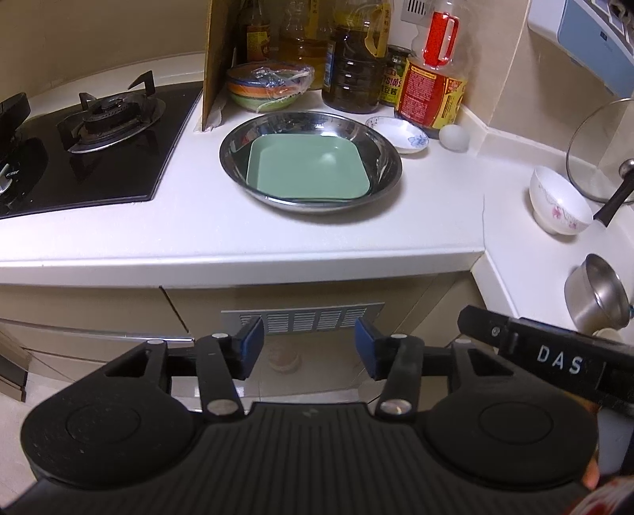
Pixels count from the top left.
<question>If I'm looking through this camera, how far away is the table near (198, 238), in inches? No need to be exact. Just the number.</question>
<answer>11</answer>
<question>I'd like the distance from the camera to the surface at (355, 288). Use inches. No need to be exact. Just the number.</question>
<answer>15</answer>
<question>The surface at (368, 89) vs the surface at (378, 255): is the first one farther from the camera?</question>
<answer>Yes</answer>
<question>What is the direct line distance between the surface at (368, 89) and the table near (198, 238), in inches? No need to be exact. Just the number.</question>
<answer>15</answer>
<question>i need the depth for the surface at (511, 102)
Use inches. No need to be exact. Just the number.</question>
<answer>15</answer>
<question>How far does the camera sit from the surface at (87, 144), in inches? No need to be exact. Just the number.</question>
<answer>14</answer>
<question>Depth reading at the surface at (295, 117), in inches? No need to be exact. Just the number.</question>
<answer>15</answer>
